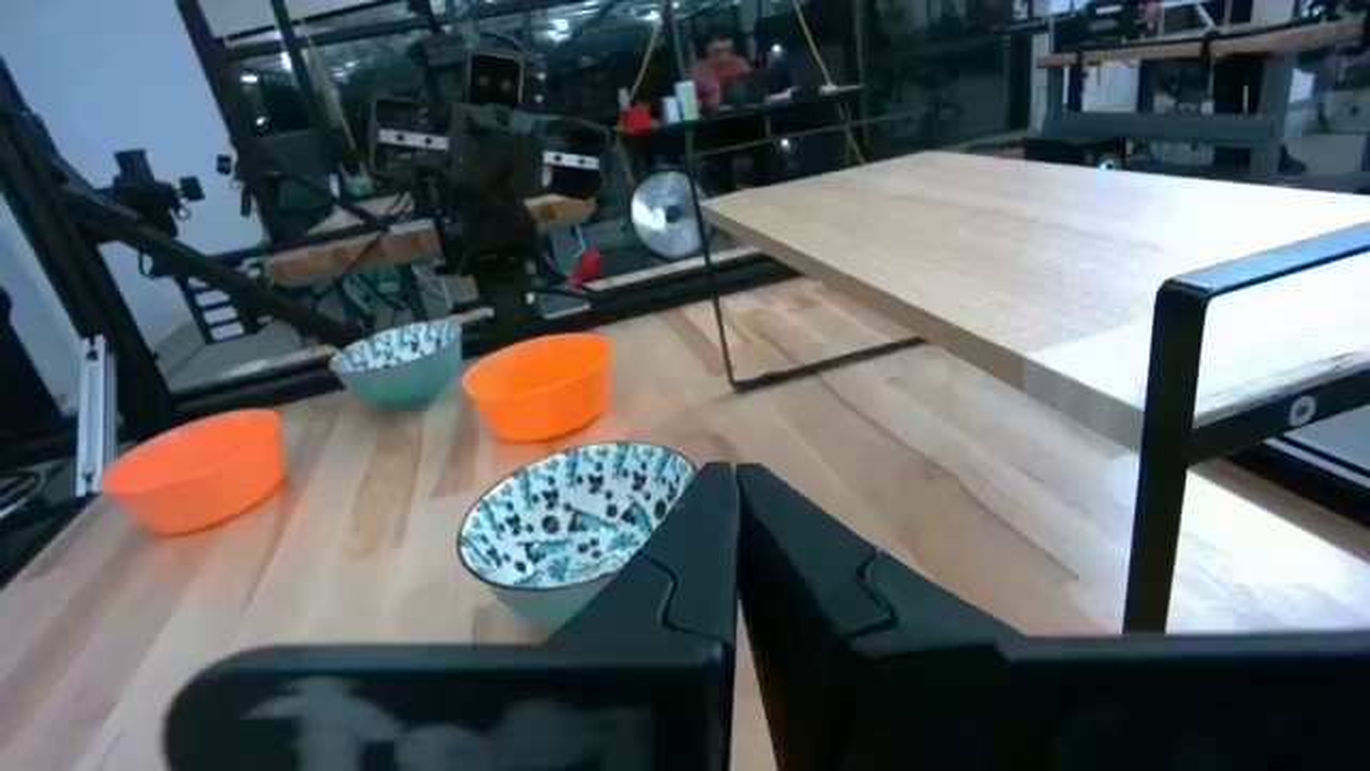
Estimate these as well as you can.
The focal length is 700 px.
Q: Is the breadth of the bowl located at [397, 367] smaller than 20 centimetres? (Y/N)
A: Y
